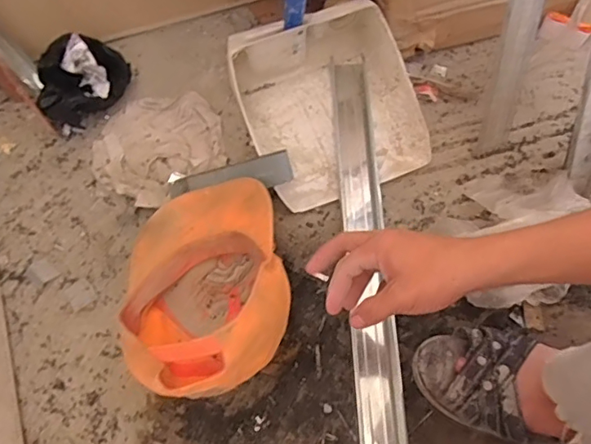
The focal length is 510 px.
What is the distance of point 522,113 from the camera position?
2.322 feet

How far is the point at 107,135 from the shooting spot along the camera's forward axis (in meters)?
0.694

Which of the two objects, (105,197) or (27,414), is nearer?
(27,414)

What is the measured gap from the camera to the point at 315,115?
707 mm

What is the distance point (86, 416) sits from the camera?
1.828ft

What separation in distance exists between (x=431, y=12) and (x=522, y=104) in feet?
0.590

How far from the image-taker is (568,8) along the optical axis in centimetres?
77.2

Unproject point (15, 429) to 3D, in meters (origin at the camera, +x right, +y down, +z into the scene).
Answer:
(-0.293, 0.218, 0.539)

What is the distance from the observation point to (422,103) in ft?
2.346

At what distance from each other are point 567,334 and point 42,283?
2.025ft

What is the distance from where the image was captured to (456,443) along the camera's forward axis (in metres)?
0.551

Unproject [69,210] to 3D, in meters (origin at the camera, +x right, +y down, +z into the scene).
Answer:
(-0.288, -0.014, 0.656)

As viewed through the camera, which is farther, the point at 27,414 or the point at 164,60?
the point at 164,60

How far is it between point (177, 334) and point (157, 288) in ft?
0.183

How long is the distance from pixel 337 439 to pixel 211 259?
0.245 m

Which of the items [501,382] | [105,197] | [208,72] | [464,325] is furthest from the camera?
[208,72]

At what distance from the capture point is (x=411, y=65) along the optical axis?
2.384ft

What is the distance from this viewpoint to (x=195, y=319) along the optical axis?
1.957 feet

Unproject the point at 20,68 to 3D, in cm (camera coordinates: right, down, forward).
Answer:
(-36.9, -20.7, 69.1)

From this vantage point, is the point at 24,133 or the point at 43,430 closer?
the point at 43,430

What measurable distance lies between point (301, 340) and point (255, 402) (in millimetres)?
85

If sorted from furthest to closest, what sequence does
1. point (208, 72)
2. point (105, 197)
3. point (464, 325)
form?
point (208, 72) → point (105, 197) → point (464, 325)

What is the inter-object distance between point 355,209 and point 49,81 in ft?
1.369
